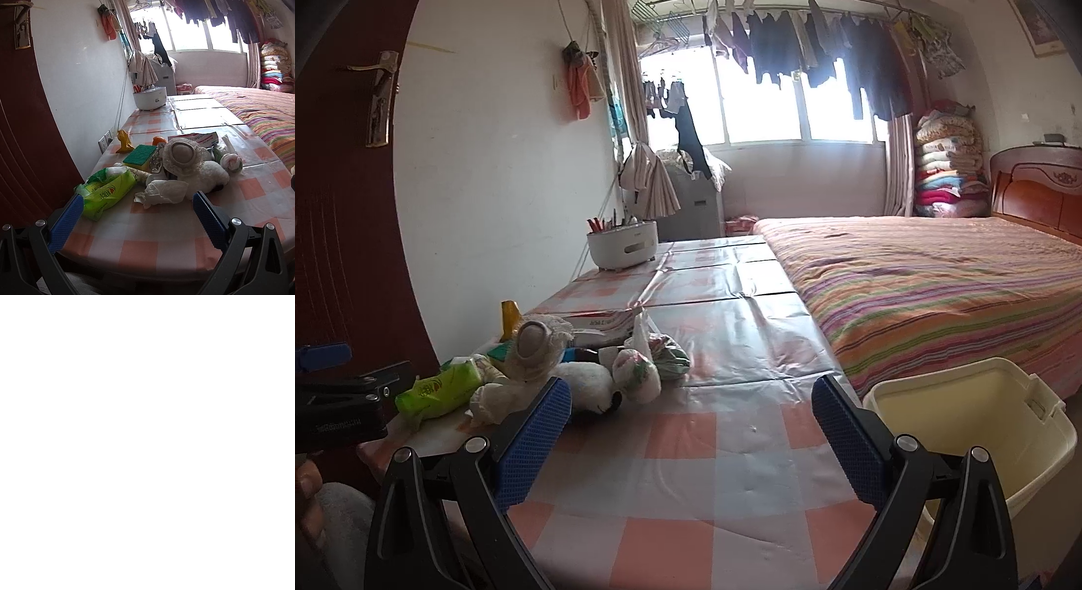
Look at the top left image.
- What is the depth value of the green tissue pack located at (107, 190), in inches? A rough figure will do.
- Around 9 in.
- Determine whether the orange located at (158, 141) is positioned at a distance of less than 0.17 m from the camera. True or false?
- False.
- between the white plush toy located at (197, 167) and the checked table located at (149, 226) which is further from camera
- The white plush toy.
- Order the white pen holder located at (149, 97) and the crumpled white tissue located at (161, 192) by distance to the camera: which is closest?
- The crumpled white tissue.
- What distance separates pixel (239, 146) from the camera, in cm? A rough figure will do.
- Around 35 cm.
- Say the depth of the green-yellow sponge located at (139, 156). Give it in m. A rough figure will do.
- Around 0.35 m.
